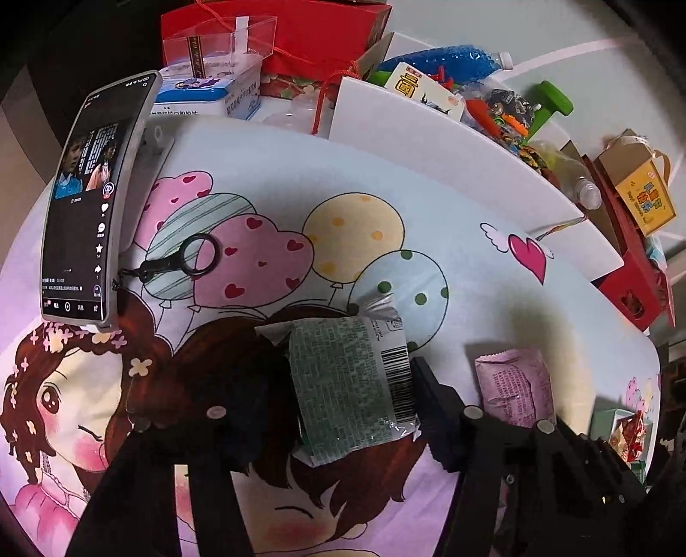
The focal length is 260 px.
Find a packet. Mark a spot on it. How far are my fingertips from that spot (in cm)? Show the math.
Where the fingertips would meet: at (341, 363), depth ~ 13.1 cm
Packet: at (352, 381), depth ~ 10.1 cm
Ahead = object depth - fingertip depth = 10.1 - 13.1 = -3.0 cm
Right of the fingertips ~ 0.4 cm
Down from the fingertips ~ -0.1 cm
Straight-line distance = sqrt(ahead**2 + right**2 + down**2) = sqrt((-3.0)**2 + 0.4**2 + (-0.1)**2) = 3.0 cm
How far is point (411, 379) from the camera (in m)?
0.10
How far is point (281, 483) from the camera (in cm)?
9.8
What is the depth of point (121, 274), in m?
0.11
